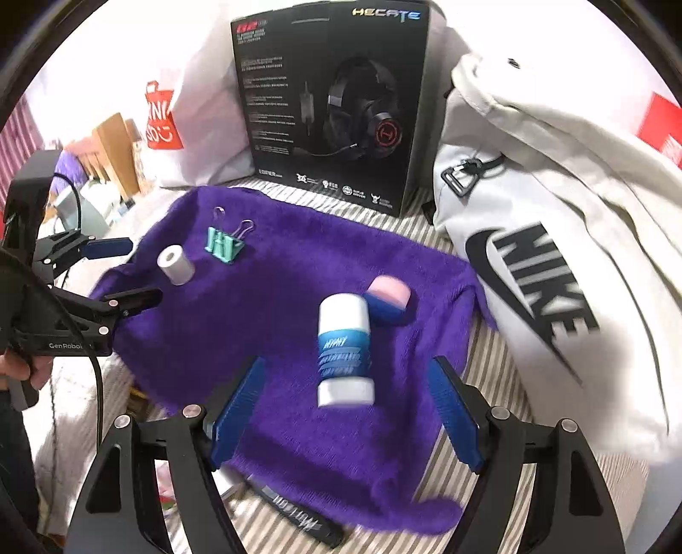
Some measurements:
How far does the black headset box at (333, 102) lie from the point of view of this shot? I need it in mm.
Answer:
About 205 mm.
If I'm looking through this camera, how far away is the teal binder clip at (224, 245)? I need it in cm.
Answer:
About 24.0 cm.
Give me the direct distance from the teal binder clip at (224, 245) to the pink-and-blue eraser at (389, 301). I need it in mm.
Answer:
About 169 mm.
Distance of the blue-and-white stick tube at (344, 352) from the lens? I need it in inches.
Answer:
About 6.4 in.
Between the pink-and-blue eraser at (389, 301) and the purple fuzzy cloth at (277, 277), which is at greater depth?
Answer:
The purple fuzzy cloth.
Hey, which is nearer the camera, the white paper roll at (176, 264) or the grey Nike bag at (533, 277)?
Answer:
The grey Nike bag.
